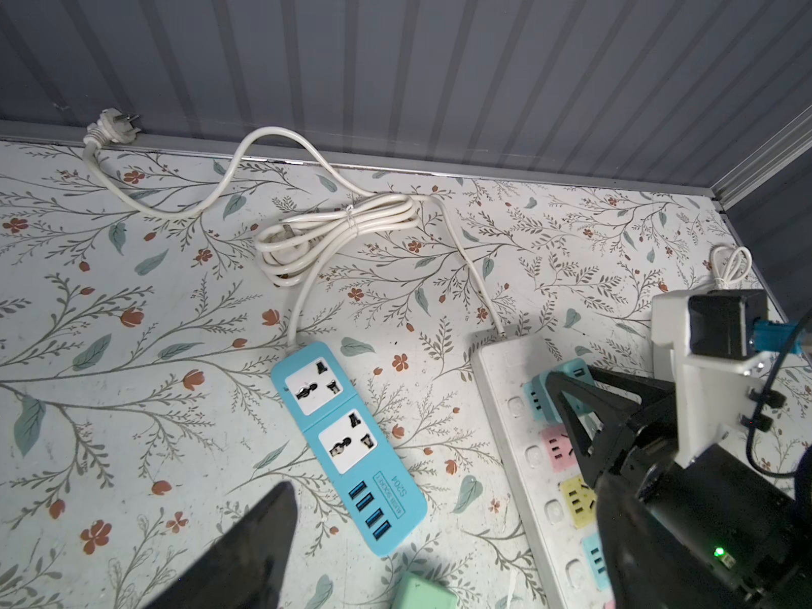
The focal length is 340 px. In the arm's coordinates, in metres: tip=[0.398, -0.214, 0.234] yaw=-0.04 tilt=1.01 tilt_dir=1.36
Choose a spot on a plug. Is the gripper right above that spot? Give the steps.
Plug: at (573, 372)
Where the gripper would land: (376, 511)
Gap right in the picture ≈ 0.142 m
Gap up in the picture ≈ 0.091 m
Picture right, in the arm's axes = (cos(yaw), sin(yaw)) = (cos(-0.04), sin(-0.04)) = (0.999, -0.040)
Picture up, in the arm's axes = (-sin(yaw), cos(yaw)) = (0.040, 0.999)
Move = gap right × picture right + gap up × picture up = 0.142 × (0.999, -0.040) + 0.091 × (0.040, 0.999) = (0.145, 0.085) m
Target = tip + move = (0.398, -0.214) + (0.145, 0.085) = (0.543, -0.129) m
Distance to move = √(0.145² + 0.085²) = 0.168 m
Lined up (within 0.02 m)? 0.168 ≥ 0.02, so no
